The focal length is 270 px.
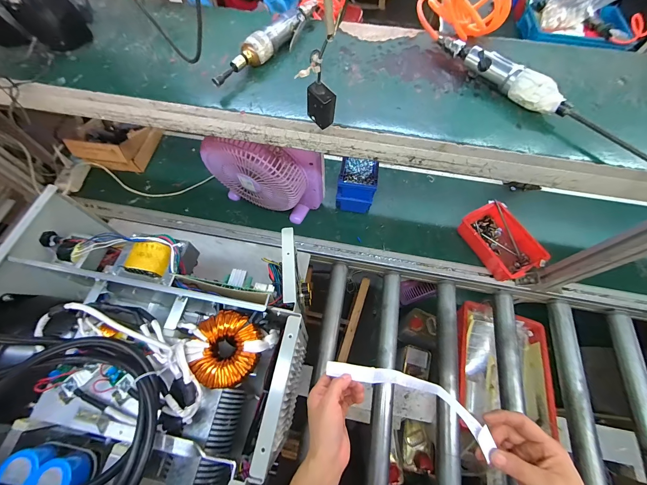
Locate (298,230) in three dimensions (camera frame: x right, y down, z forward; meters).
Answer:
(-0.071, -0.034, 0.791)

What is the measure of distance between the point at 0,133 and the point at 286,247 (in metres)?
0.848

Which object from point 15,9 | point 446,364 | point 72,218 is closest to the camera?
point 15,9

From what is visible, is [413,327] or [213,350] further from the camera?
[413,327]

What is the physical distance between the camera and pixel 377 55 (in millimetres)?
503

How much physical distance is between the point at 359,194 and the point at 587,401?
2.304ft

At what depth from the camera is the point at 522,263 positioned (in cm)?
74.2

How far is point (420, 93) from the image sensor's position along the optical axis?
0.455 metres

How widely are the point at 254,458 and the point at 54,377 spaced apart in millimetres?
354

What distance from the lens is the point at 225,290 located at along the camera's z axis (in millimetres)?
448

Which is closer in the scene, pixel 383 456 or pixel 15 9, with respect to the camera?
pixel 15 9

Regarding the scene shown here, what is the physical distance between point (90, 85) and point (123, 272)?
0.323 meters

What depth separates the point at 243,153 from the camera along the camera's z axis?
568mm

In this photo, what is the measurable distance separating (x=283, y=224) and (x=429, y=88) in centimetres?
49.4

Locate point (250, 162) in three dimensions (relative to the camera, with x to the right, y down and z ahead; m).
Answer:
(-0.156, -0.170, 0.582)

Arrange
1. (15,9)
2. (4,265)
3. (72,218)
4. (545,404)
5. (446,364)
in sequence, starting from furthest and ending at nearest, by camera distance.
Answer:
(545,404)
(446,364)
(72,218)
(4,265)
(15,9)

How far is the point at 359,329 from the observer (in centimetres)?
110.7

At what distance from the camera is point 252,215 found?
0.814 metres

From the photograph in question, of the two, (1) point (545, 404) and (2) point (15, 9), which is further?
(1) point (545, 404)

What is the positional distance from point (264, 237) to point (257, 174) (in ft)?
0.734

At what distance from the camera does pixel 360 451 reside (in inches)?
30.76

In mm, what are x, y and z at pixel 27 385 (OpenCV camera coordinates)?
(-454, 218, 418)

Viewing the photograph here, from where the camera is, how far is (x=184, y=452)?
1.239ft
